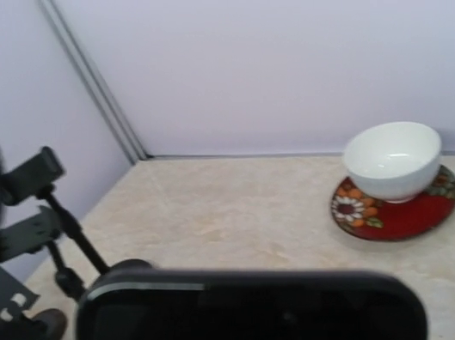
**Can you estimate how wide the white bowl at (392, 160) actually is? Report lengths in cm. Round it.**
I'd estimate 11 cm.

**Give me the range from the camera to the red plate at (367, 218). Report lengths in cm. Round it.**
Approximately 52 cm.

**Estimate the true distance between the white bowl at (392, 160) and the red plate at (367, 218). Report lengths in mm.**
Looks like 85 mm.

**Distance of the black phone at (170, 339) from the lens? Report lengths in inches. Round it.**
Depth: 3 in.

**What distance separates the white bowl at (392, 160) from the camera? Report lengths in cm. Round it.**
The camera is 54 cm from the white bowl at (392, 160).

